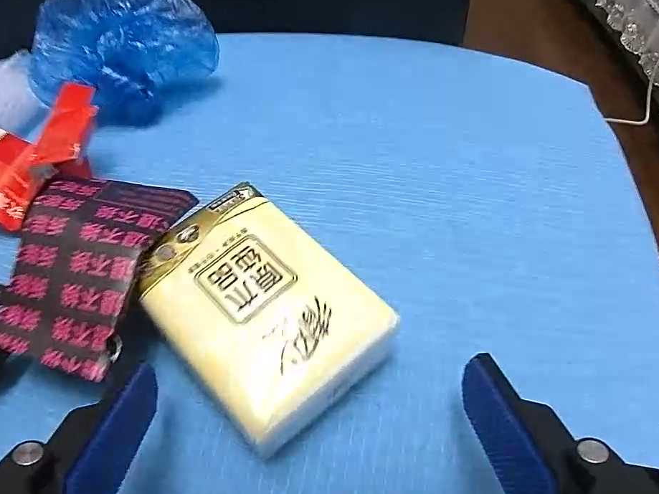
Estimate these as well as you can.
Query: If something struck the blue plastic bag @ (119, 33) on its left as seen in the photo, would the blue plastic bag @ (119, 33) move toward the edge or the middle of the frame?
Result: the middle
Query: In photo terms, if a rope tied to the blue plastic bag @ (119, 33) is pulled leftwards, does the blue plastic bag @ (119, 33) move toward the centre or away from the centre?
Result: away from the centre
